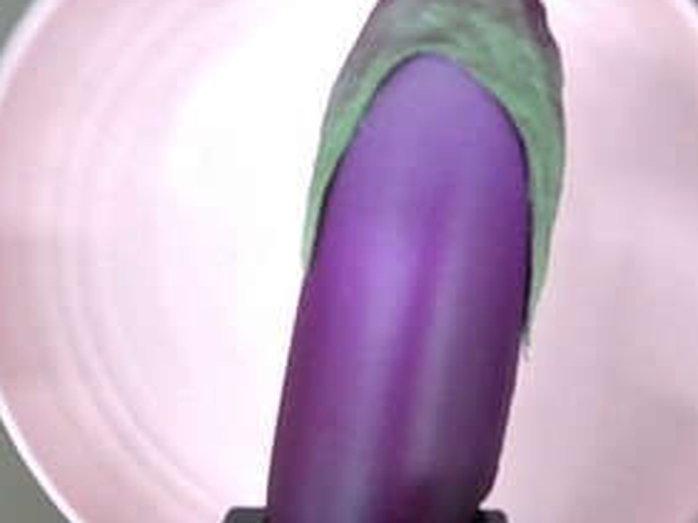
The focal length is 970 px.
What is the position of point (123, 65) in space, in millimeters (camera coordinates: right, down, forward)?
(-56, -49, 246)

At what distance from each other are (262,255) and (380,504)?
0.434ft

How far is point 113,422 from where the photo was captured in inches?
10.51

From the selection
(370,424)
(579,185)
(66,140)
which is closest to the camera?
(370,424)

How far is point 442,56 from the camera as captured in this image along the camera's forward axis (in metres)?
0.130

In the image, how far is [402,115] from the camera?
0.128m

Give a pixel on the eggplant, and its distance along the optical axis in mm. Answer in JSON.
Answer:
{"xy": [405, 305], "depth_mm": 126}

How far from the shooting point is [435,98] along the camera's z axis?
0.128 metres

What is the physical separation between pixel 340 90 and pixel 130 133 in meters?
0.125

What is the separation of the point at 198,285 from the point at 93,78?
0.059 m

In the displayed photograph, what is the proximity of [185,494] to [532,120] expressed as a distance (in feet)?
0.571

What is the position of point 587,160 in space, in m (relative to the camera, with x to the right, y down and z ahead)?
(0.057, -0.024, 0.228)

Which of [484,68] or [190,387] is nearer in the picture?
[484,68]

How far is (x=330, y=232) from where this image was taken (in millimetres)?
133

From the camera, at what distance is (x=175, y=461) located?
268mm

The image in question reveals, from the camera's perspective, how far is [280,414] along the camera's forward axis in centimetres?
14.1

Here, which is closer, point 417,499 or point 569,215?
point 417,499

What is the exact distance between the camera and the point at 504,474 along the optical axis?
0.818 feet

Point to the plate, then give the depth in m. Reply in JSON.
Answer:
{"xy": [120, 255], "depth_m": 0.261}
